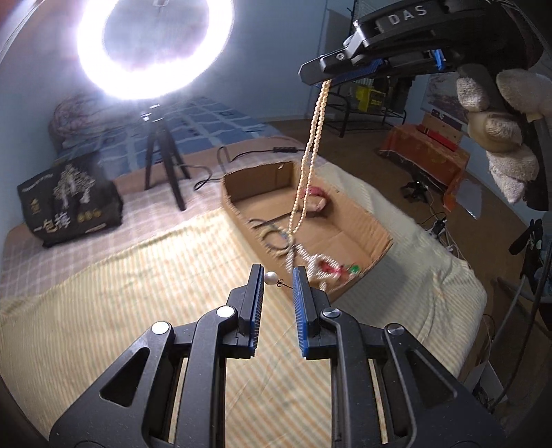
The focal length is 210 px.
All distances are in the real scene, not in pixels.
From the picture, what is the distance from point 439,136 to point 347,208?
1.778m

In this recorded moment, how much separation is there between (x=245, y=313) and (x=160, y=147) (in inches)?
14.27

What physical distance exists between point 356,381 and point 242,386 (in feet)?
0.659

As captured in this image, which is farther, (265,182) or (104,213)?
(265,182)

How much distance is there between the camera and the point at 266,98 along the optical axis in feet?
5.748

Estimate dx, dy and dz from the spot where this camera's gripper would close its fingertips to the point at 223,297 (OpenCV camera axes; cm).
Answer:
(-6.9, 6.9, 12.8)

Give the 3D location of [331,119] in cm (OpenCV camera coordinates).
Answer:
(62.5, -112.1, 219.6)

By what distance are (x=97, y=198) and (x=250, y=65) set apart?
1.710 m

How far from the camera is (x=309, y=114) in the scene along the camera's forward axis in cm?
213.3

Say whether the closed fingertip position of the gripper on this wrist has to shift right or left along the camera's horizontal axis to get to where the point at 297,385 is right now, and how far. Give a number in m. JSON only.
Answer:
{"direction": "right", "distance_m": 0.023}

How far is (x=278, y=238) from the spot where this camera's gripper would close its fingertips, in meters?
0.211

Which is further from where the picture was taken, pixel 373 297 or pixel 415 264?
pixel 415 264

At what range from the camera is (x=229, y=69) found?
1380mm

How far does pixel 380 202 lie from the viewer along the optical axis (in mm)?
460

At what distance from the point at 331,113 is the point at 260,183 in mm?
2232

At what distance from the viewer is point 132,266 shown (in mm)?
264

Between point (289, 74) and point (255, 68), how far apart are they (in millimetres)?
384

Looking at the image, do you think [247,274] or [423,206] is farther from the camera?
[423,206]

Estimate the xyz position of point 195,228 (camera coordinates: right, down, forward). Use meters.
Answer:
(-0.136, 0.019, 0.336)

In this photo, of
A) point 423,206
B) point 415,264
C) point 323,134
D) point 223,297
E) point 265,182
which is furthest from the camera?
point 323,134

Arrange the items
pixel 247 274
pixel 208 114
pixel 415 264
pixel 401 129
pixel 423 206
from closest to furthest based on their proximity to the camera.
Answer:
1. pixel 247 274
2. pixel 415 264
3. pixel 208 114
4. pixel 423 206
5. pixel 401 129

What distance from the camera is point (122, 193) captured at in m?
0.394

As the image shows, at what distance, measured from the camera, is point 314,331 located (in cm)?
7.1

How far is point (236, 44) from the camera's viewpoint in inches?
49.29

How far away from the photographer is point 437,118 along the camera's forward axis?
1.322 metres

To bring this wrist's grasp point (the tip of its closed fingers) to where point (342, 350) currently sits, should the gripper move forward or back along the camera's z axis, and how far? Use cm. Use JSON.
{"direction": "back", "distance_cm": 7.4}

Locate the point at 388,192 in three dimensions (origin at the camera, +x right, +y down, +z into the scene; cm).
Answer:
(70.0, -15.8, 119.0)
